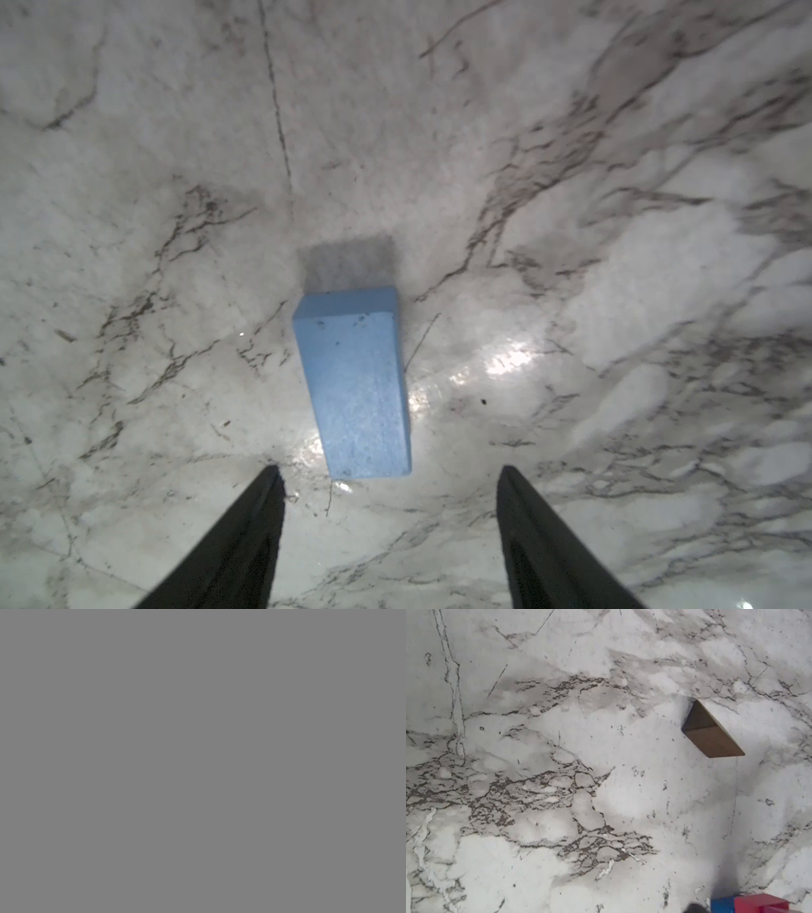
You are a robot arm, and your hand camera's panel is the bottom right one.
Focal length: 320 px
What's the camera's distance to the dark brown block at column 710, row 732? In centimetres, please.
=> 22.9 cm
Less than 13 cm from the camera: is that where the surface at column 718, row 880 is?
=> no
How far into the scene is the surface at column 511, row 768, counting from the camera? In centimetres, please.
=> 17.1 cm
